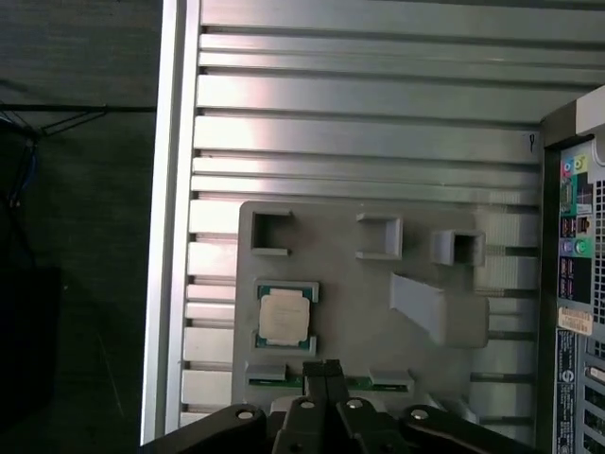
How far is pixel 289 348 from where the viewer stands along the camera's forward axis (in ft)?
1.085

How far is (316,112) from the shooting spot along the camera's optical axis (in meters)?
0.355

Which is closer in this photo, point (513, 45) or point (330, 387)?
point (330, 387)

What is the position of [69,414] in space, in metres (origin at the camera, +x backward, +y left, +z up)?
(-1.180, 0.735, -0.584)

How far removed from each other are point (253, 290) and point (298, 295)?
0.039 metres

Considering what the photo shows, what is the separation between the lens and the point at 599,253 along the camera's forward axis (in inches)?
11.30

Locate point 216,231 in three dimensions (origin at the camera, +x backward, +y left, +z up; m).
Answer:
(-0.353, 0.079, 0.000)

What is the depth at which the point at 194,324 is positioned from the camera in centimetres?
35.3

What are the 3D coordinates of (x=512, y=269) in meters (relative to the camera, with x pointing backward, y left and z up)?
(-0.350, -0.200, -0.036)

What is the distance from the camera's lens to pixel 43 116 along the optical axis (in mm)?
1145

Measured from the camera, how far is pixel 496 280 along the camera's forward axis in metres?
0.350

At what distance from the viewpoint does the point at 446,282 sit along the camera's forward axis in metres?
0.344

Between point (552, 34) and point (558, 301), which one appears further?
point (552, 34)

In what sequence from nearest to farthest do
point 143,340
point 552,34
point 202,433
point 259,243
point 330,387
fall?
1. point 202,433
2. point 330,387
3. point 259,243
4. point 552,34
5. point 143,340

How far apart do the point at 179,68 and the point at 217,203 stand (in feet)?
0.447

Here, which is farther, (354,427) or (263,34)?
(263,34)

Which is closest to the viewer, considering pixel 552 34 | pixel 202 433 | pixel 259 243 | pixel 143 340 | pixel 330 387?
pixel 202 433

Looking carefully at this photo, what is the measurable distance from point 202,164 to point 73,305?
3.591 ft

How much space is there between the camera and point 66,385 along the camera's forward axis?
1.182m

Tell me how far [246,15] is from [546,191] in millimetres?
324

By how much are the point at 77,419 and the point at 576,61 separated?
1486 millimetres

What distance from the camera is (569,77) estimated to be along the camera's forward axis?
1.162 feet

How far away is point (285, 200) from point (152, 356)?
191mm
